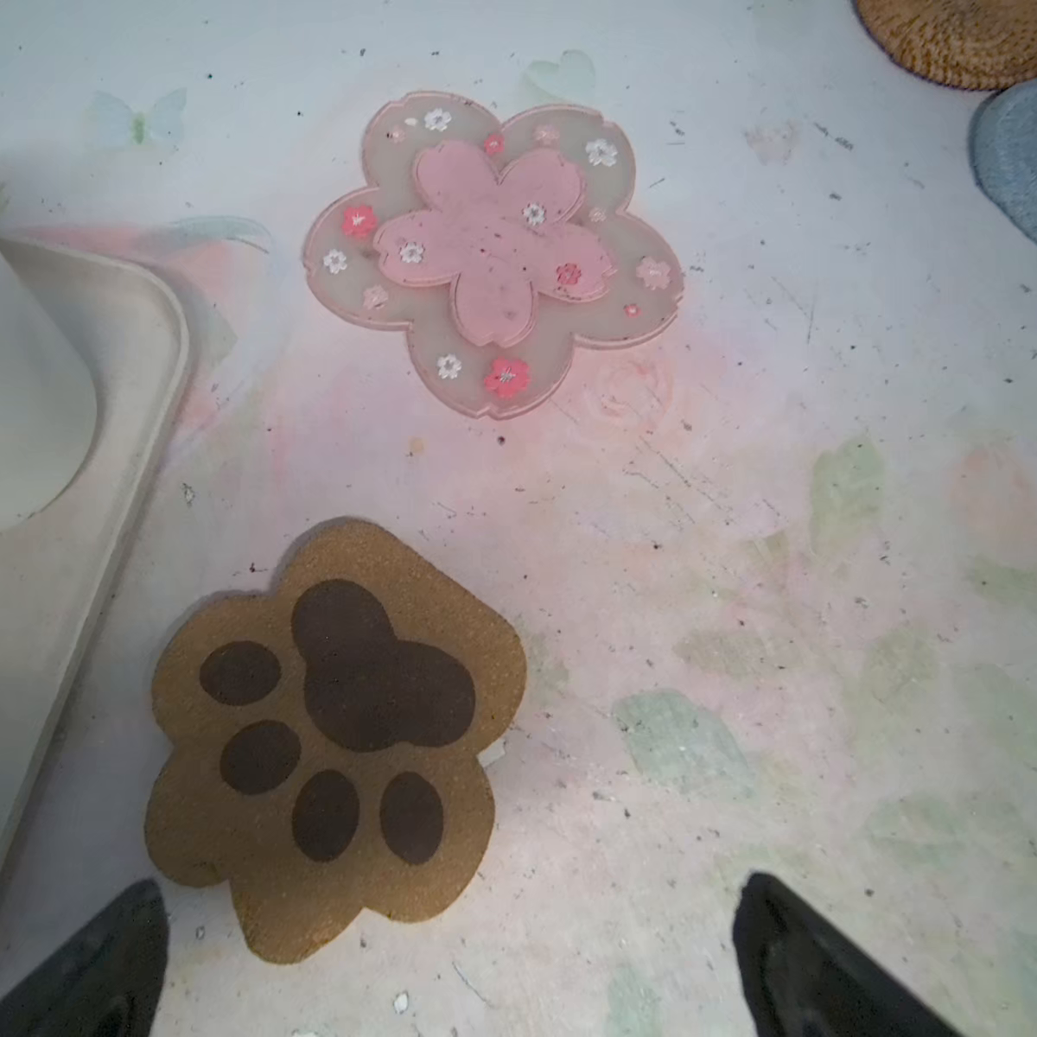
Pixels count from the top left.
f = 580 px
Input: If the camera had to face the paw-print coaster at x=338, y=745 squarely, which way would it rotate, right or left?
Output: left
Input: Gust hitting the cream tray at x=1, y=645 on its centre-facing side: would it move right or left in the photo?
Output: left
